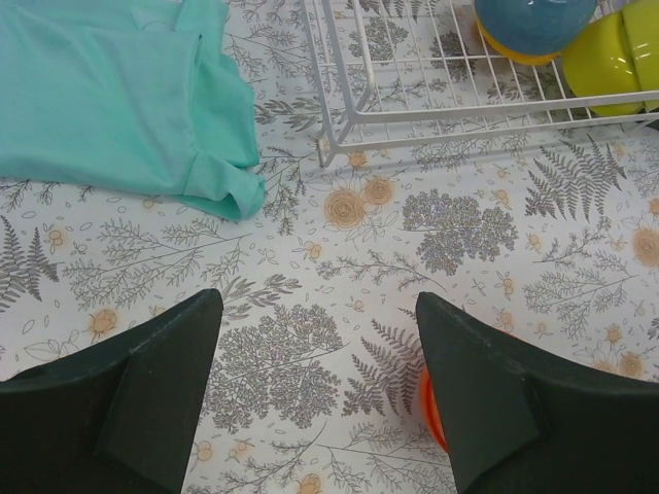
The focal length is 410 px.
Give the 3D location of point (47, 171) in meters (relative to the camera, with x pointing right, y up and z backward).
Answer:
(-0.225, 0.066, -0.329)

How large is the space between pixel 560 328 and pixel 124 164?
45.1 centimetres

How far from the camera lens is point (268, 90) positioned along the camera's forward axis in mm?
401

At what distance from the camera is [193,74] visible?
12.89 inches

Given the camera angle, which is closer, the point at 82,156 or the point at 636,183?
the point at 82,156

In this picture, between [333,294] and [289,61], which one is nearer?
[333,294]

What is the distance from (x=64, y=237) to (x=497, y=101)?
0.464 m

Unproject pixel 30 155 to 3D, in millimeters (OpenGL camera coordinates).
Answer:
(-233, 76, -319)

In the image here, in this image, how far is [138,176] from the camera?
33.5 centimetres

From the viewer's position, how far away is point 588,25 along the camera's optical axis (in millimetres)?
423

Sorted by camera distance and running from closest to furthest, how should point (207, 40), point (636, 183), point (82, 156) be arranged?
1. point (82, 156)
2. point (207, 40)
3. point (636, 183)

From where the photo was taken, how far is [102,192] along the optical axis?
35.0cm

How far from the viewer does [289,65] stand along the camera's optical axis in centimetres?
41.2

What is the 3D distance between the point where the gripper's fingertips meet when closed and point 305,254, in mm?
228

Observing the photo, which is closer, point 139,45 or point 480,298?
point 139,45

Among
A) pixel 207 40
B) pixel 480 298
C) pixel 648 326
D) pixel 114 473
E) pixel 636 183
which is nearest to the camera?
pixel 114 473

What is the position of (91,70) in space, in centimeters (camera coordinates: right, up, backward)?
(-19.9, 15.5, -34.4)

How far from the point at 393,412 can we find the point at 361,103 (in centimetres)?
26.7

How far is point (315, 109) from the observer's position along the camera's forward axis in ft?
1.339

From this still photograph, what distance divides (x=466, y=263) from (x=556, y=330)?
0.120 metres

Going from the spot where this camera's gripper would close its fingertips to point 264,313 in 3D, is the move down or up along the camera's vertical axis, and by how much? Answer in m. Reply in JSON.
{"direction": "down", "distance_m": 0.038}

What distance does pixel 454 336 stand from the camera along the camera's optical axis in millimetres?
108

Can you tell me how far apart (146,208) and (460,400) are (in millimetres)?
324

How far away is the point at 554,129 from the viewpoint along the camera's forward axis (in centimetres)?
46.8

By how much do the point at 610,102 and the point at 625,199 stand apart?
168 mm

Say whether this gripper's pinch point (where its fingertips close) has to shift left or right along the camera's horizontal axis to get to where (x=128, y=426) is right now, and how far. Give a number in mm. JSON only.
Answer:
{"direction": "left", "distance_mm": 37}

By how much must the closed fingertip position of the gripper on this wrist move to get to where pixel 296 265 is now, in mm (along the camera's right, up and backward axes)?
(-22, 5, -224)
